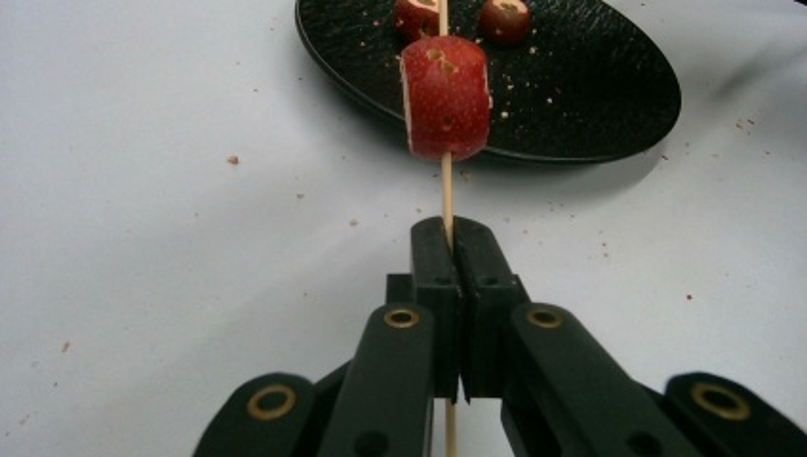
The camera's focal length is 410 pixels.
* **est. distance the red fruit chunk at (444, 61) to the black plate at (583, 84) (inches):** 7
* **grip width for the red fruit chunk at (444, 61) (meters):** 0.02
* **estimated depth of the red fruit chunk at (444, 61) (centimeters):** 8
